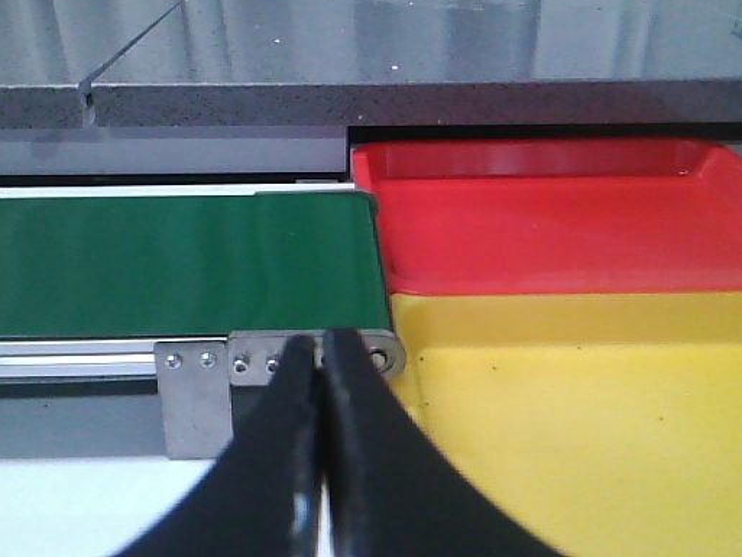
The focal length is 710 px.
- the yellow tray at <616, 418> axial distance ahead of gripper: 20.6 centimeters
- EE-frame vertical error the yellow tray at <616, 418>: down by 16.6 centimeters
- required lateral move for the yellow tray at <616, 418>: right
